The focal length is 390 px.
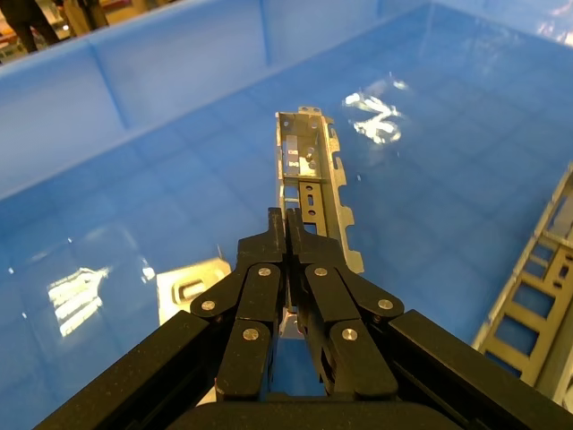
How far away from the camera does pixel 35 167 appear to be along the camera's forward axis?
0.841 ft

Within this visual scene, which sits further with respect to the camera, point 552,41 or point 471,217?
point 552,41

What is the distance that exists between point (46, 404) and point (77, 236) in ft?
0.316

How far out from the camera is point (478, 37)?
34.0 cm

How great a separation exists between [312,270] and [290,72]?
24.5 centimetres

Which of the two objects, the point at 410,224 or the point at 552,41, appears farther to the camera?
the point at 552,41

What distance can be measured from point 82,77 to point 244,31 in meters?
0.121

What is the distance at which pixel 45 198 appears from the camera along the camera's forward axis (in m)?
0.250

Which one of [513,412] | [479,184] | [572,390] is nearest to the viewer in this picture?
[513,412]

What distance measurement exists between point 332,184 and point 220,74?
163 millimetres

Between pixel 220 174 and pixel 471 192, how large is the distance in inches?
6.00

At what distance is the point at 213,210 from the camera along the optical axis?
0.770 ft

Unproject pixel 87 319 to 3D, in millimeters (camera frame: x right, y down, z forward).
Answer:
(-103, 54, 193)

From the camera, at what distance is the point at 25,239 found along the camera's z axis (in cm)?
22.9

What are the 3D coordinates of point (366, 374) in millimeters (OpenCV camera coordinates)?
(16, 33, 81)

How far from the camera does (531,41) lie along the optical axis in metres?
0.330

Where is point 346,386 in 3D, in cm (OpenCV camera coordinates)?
(1.2, 3.6, 8.1)

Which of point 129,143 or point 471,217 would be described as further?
point 129,143

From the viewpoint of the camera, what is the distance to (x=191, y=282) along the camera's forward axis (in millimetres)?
180

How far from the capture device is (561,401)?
138mm

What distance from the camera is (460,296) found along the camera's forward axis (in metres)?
0.190

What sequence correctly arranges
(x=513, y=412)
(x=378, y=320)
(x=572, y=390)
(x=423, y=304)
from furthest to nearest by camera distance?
1. (x=423, y=304)
2. (x=572, y=390)
3. (x=378, y=320)
4. (x=513, y=412)

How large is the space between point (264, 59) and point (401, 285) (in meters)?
0.213
